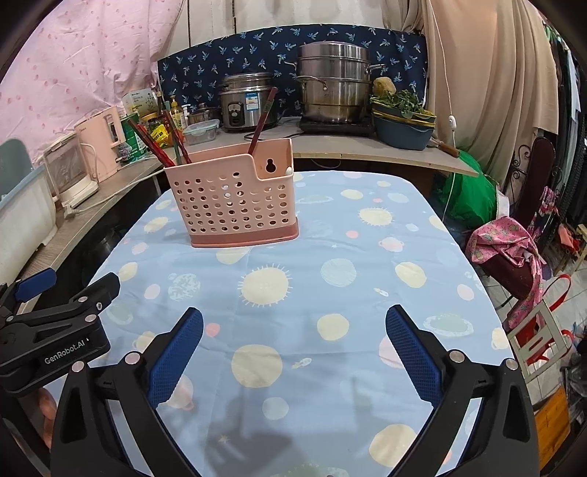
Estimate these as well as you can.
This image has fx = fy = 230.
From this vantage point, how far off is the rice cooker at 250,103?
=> About 76.1cm
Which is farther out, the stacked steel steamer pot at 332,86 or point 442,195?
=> Point 442,195
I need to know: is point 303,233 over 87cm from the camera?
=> Nope
